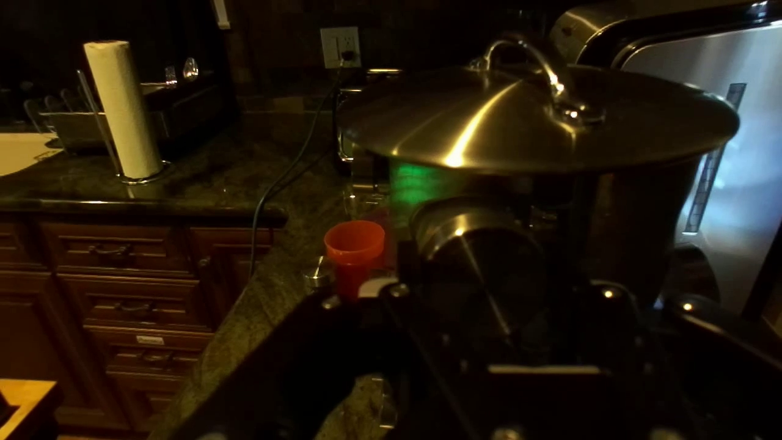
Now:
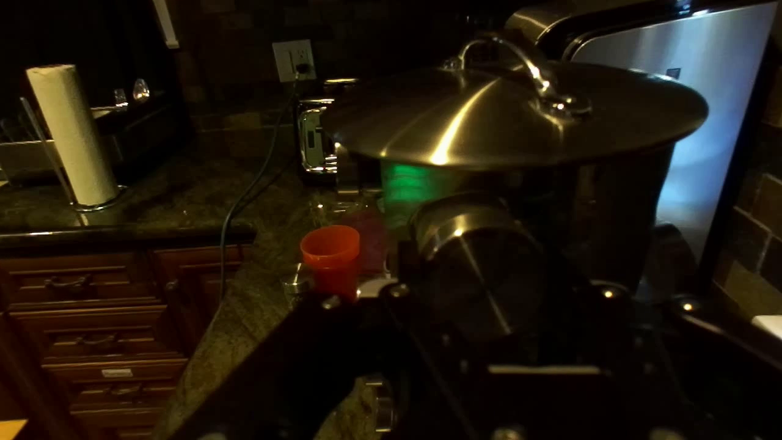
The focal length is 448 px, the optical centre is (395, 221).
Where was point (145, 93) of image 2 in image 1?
[194, 72]
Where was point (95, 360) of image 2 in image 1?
[131, 325]
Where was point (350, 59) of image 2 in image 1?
[396, 49]
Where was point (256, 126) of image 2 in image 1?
[299, 110]
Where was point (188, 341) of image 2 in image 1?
[216, 317]
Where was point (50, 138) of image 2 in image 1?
[102, 111]
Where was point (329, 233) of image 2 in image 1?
[353, 229]
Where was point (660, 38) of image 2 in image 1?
[725, 49]
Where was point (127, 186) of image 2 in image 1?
[170, 162]
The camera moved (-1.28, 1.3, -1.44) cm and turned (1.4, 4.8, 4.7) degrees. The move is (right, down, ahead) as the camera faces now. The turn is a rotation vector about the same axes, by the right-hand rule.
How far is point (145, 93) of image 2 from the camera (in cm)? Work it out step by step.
Match in image 1: (194, 72)
Lens distortion: small
Corrected for the turn = (194, 72) rotated by (-1.4, -4.8, -4.7) degrees = (137, 97)
Disparity in x = 137 - 145 = -8 px, too small to triangulate
Depth ≈ 118.7 cm
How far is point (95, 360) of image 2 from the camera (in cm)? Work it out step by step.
Match in image 1: (131, 325)
Lens distortion: small
Corrected for the turn = (131, 325) rotated by (-1.4, -4.8, -4.7) degrees = (86, 367)
Disparity in x = 86 - 95 = -9 px, too small to triangulate
Depth ≈ 108.5 cm
